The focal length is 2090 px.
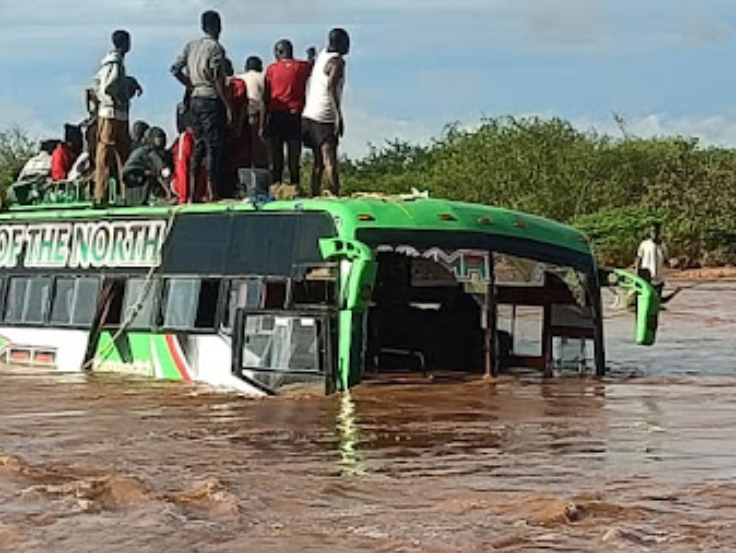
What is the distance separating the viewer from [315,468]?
40.2 ft

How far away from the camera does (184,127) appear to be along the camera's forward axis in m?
17.9

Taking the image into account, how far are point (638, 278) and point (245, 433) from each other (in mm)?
4878

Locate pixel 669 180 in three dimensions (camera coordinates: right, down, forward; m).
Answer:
(6.21, -1.98, 42.85)

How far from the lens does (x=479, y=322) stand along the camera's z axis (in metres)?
17.5

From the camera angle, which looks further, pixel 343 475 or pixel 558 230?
pixel 558 230

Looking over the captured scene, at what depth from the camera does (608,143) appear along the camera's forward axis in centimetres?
4939

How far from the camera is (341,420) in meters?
14.5

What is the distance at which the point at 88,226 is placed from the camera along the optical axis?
61.4 ft

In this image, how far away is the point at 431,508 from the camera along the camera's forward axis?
10.6 metres

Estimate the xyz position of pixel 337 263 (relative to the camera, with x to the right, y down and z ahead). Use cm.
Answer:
(-22, -10, 1531)

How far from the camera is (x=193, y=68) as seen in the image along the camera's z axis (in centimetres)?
1733

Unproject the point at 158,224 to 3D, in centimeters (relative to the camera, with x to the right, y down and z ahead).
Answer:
(-176, -44, 1759)

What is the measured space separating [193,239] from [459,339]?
237cm

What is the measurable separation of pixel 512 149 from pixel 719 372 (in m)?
27.9

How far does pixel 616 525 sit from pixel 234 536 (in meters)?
1.81

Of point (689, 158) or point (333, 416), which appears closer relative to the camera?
point (333, 416)

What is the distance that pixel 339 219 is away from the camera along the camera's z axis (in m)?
15.4

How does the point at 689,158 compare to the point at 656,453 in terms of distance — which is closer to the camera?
the point at 656,453

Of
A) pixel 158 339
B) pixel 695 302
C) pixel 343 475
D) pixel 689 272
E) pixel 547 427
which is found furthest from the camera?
pixel 689 272

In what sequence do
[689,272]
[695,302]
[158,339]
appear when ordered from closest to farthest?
[158,339]
[695,302]
[689,272]

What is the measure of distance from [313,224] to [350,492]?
4660 mm

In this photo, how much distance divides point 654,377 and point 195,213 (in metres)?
4.55
